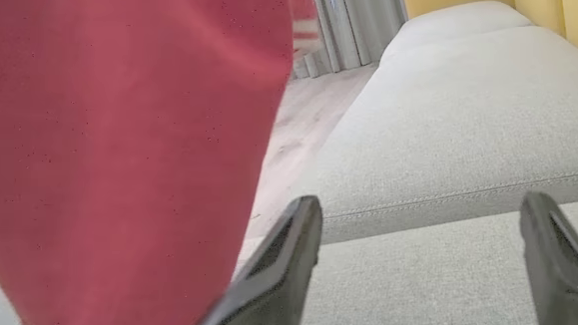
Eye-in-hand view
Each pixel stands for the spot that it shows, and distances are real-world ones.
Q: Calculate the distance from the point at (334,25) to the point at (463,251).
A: 340.4 cm
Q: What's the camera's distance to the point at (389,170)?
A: 62.2 cm
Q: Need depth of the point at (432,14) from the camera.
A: 235.8 cm
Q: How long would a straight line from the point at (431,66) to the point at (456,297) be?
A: 87.8 cm
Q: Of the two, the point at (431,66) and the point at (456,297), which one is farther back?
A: the point at (431,66)
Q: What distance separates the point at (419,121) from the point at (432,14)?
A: 183.4 cm
